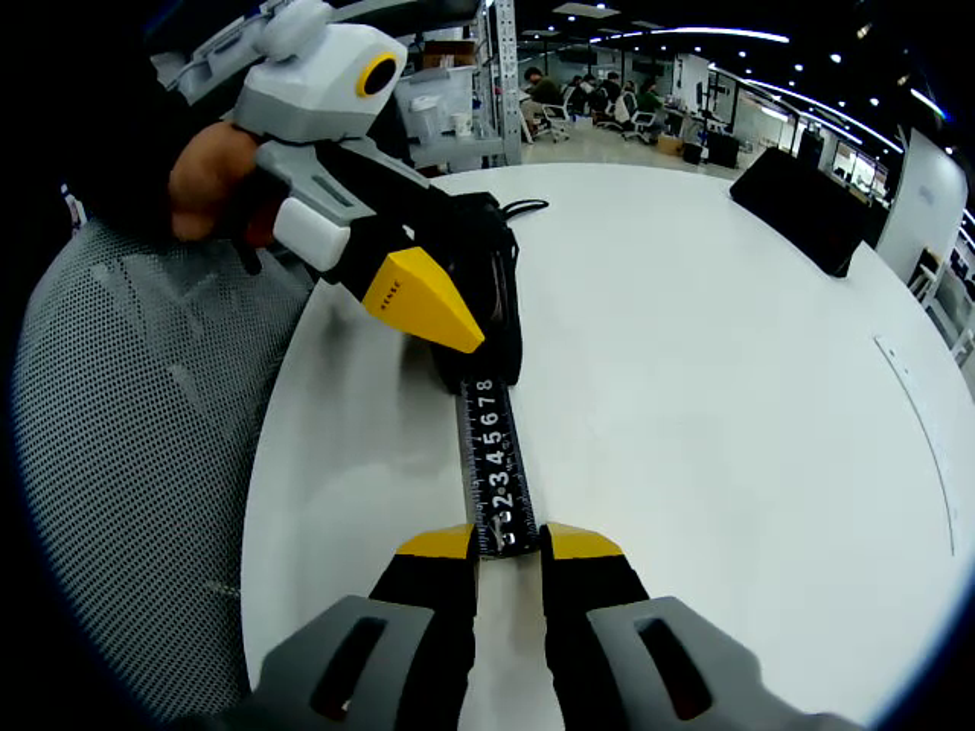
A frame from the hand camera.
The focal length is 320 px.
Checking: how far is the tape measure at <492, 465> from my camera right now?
128 millimetres.

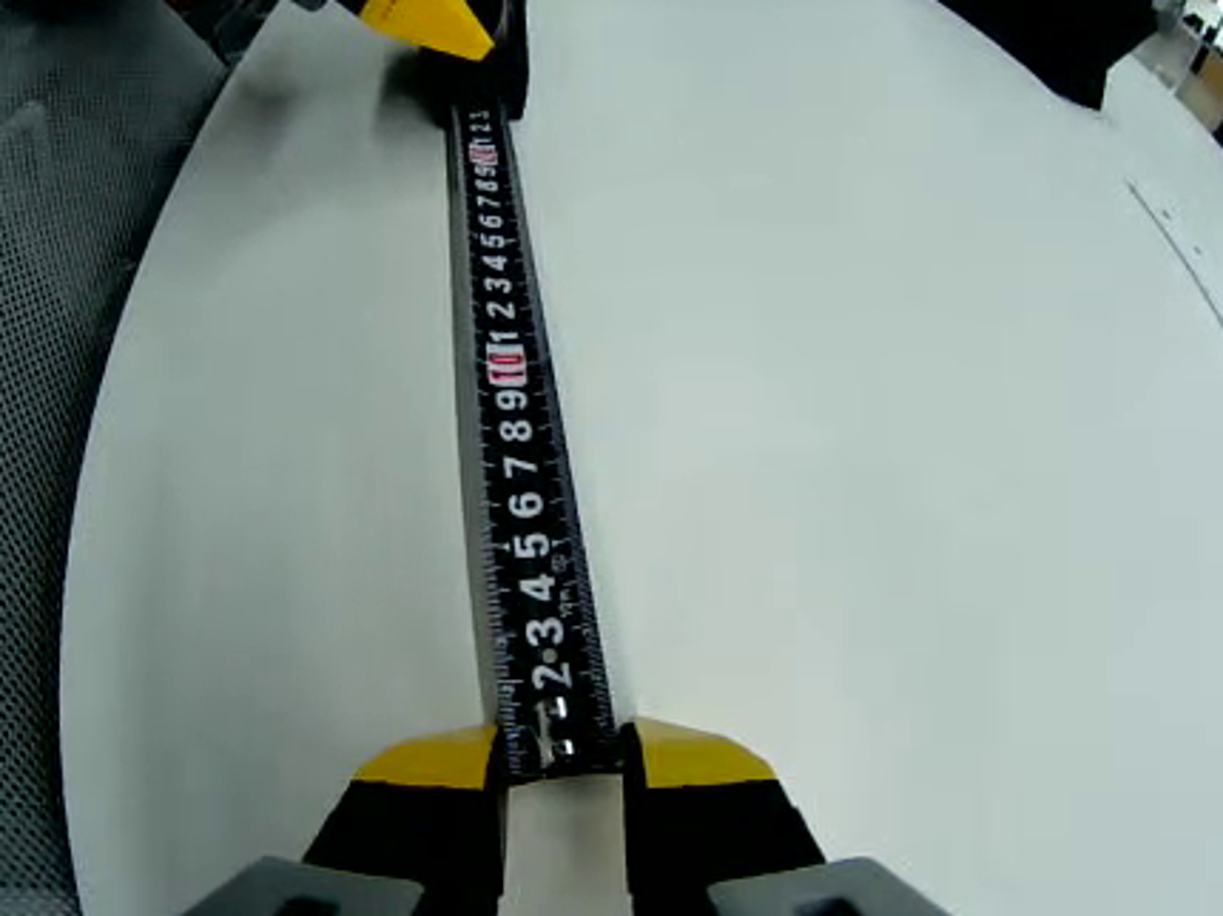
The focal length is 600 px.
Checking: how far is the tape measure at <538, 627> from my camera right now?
122 millimetres.

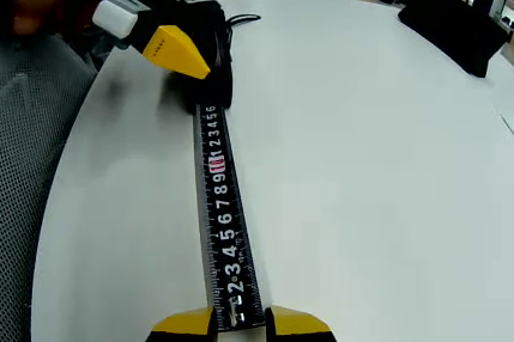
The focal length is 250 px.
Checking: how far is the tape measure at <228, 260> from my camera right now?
127 millimetres.

